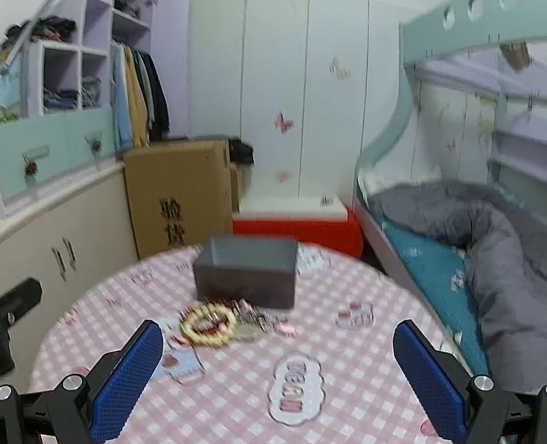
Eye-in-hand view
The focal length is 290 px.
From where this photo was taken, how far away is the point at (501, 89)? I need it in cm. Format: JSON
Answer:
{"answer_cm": 150.2}
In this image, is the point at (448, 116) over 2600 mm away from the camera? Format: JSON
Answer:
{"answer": false}
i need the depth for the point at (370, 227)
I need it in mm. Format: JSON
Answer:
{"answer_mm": 1545}
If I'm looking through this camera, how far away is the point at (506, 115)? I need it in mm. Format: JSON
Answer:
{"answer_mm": 1544}
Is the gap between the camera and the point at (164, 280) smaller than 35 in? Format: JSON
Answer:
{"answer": true}
